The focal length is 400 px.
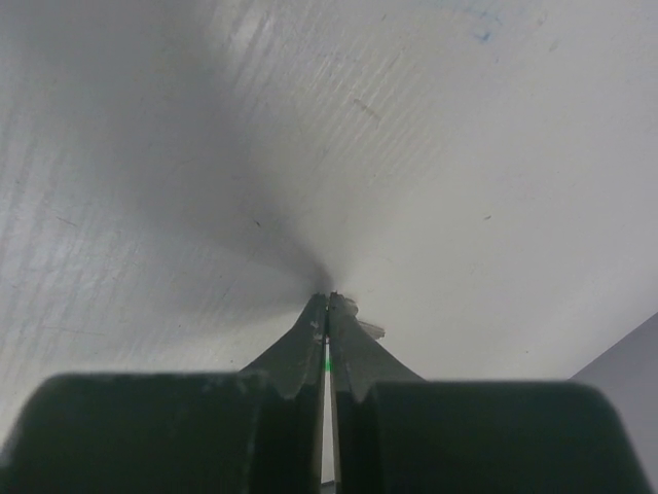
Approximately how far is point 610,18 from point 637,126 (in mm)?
70

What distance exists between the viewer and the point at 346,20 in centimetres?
8.9

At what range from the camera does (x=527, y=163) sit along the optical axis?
15.6 centimetres

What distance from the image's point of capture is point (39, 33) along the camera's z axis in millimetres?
68

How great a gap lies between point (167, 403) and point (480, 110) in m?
0.126

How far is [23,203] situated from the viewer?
8.6 cm

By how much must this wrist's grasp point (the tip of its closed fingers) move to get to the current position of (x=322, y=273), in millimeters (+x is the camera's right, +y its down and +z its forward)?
(-2, -10, -2)

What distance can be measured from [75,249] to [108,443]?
0.084 m

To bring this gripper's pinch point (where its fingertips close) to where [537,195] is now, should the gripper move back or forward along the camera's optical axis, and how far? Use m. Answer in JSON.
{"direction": "forward", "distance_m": 0.026}

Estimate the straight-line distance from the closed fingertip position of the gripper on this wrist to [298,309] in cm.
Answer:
1.4

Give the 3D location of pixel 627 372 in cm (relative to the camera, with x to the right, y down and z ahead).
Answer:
(37.1, 14.9, 49.5)

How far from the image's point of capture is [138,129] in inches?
3.38

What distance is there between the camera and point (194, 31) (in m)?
0.078

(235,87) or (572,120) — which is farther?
(572,120)

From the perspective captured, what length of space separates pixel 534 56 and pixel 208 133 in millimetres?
99

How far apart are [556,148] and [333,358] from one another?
0.132 meters

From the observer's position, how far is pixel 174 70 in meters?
0.081

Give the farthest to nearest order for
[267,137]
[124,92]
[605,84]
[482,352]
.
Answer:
[482,352] → [605,84] → [267,137] → [124,92]

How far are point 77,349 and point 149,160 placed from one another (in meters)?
0.069

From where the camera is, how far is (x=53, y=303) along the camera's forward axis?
10.6cm

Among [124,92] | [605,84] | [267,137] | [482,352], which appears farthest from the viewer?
[482,352]

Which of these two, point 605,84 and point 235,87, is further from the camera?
point 605,84

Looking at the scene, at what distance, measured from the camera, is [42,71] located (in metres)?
0.072

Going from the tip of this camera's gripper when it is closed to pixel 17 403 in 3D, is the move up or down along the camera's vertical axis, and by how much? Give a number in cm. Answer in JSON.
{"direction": "down", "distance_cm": 3.0}

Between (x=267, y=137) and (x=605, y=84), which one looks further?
(x=605, y=84)

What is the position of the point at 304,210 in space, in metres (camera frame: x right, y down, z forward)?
(-0.008, -0.013, 0.123)

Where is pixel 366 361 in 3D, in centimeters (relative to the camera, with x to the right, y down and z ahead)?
(0.7, 2.2, 8.3)
